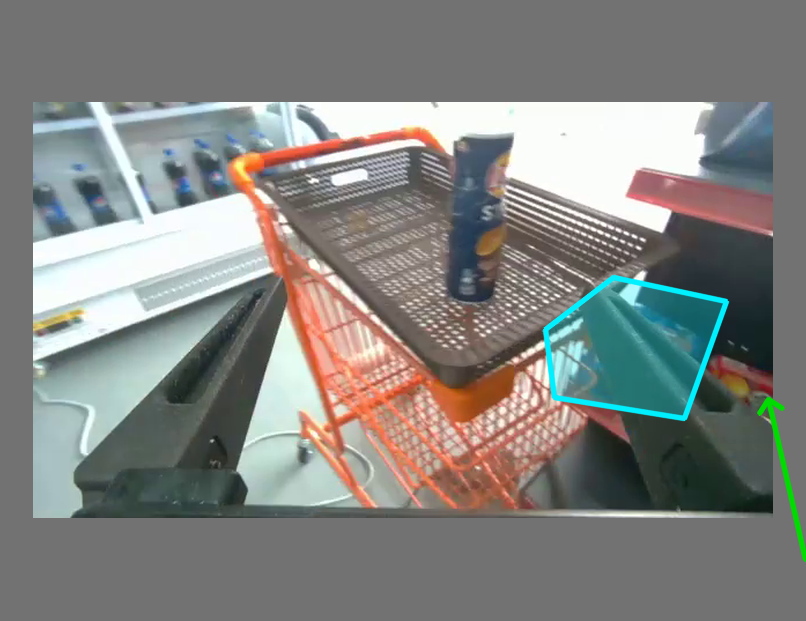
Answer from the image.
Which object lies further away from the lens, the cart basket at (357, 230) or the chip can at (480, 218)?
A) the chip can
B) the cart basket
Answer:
B
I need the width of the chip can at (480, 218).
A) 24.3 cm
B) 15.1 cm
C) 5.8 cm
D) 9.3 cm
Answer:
C
